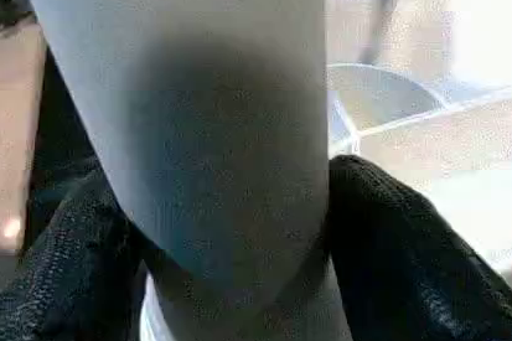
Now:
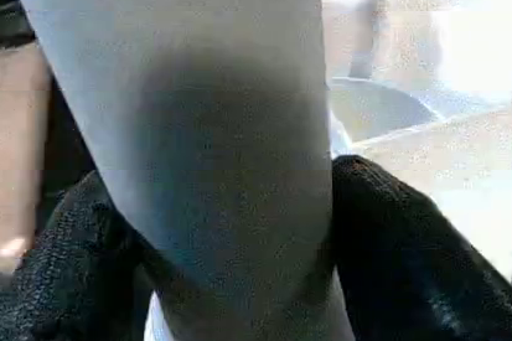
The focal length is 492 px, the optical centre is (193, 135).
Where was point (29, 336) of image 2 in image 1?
on the gripper
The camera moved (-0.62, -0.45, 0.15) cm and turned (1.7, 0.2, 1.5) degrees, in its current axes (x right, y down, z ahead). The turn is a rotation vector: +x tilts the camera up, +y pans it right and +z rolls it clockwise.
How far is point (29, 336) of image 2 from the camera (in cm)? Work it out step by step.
Same point in image 1: it moves with the camera, so can't triangulate
Depth ≈ 6.4 cm
